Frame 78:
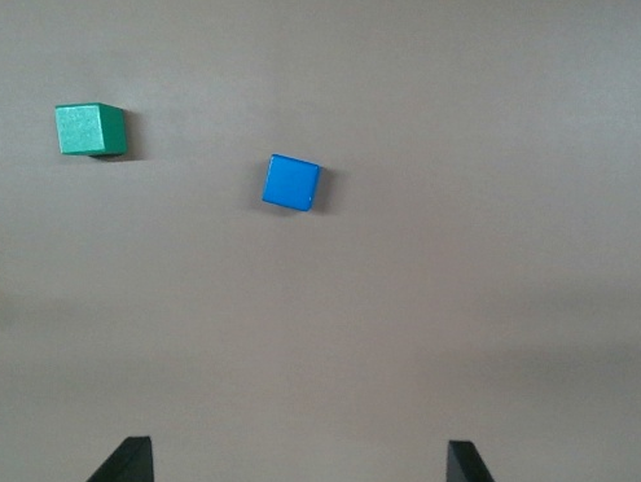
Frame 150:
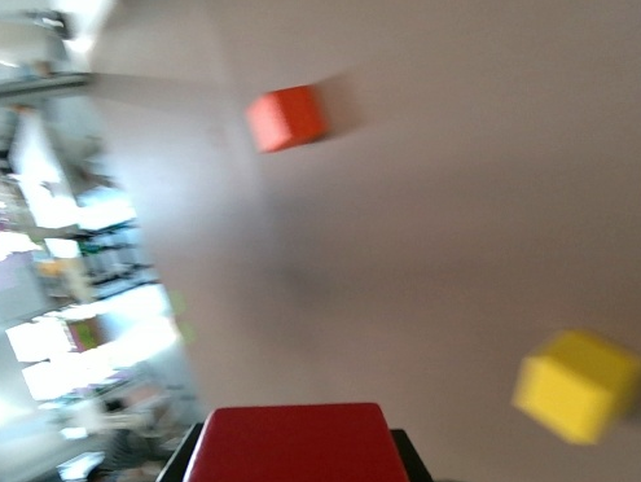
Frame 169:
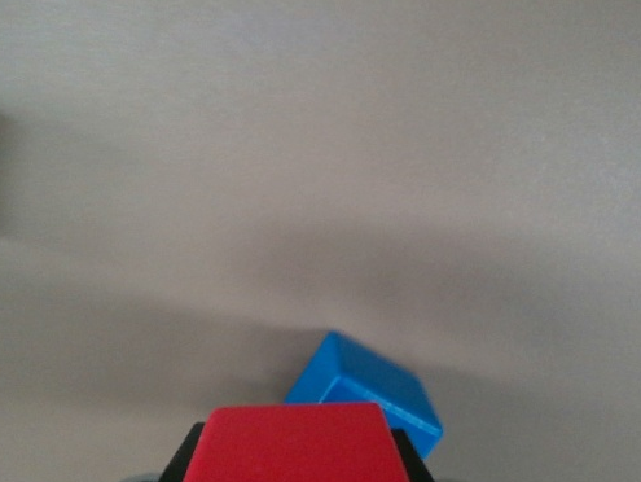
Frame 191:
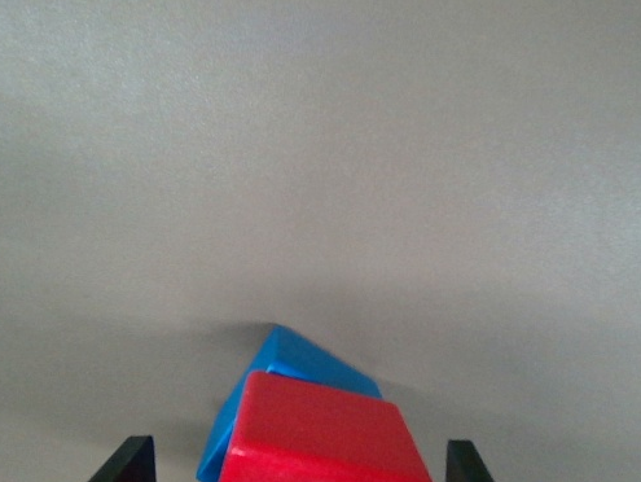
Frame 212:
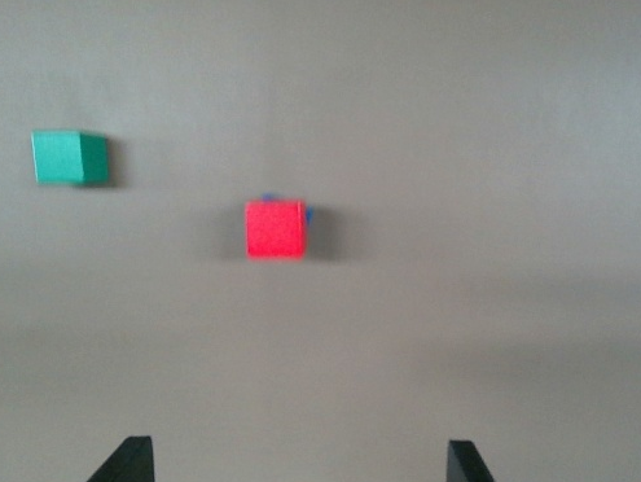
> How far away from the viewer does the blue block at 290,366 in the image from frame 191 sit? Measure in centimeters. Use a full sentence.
The blue block at 290,366 in the image from frame 191 has a depth from the camera of 16 centimetres.
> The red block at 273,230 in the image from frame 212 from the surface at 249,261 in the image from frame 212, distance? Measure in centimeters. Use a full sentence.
The red block at 273,230 in the image from frame 212 and the surface at 249,261 in the image from frame 212 sit about 10 centimetres from each other.
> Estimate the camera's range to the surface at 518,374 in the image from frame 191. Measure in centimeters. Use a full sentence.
The surface at 518,374 in the image from frame 191 is at a depth of 21 centimetres.
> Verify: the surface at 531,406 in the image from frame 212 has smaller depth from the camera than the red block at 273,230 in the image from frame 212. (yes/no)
No
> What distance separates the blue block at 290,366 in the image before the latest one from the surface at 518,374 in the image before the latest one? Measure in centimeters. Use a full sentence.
The distance separating the blue block at 290,366 in the image before the latest one and the surface at 518,374 in the image before the latest one is roughly 11 centimetres.
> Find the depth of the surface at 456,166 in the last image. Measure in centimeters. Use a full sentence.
Looking through the camera, the surface at 456,166 in the last image is about 52 centimetres away.
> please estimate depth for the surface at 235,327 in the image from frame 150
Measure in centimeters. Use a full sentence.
The camera's distance to the surface at 235,327 in the image from frame 150 comes out to 91 centimetres.
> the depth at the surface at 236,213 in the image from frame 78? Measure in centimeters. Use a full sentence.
The z-distance from the camera to the surface at 236,213 in the image from frame 78 is 58 centimetres.
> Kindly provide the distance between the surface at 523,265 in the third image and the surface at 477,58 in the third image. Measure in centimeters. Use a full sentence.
The distance of the surface at 523,265 in the third image from the surface at 477,58 in the third image is about 9 centimetres.
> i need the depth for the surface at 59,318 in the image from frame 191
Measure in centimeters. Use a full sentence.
The scene depth at the surface at 59,318 in the image from frame 191 is 20 centimetres.
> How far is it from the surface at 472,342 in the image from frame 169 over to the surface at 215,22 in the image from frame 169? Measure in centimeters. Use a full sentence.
Measured in 3D, the distance from the surface at 472,342 in the image from frame 169 to the surface at 215,22 in the image from frame 169 is 18 centimetres.
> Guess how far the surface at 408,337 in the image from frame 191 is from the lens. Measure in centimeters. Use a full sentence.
The range from the camera to the surface at 408,337 in the image from frame 191 is 21 centimetres.
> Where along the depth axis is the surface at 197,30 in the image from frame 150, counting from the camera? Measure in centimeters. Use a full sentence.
The surface at 197,30 in the image from frame 150 appears at a camera distance of 68 centimetres.
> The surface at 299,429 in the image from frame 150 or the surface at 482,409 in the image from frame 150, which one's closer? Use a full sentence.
Between the surface at 482,409 in the image from frame 150 and the surface at 299,429 in the image from frame 150, the one more in the foreground is the surface at 299,429 in the image from frame 150.
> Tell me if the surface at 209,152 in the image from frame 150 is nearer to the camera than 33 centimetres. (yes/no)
No
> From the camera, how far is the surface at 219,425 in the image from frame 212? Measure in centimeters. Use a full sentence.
The estimated depth of the surface at 219,425 in the image from frame 212 from the camera is 57 centimetres.
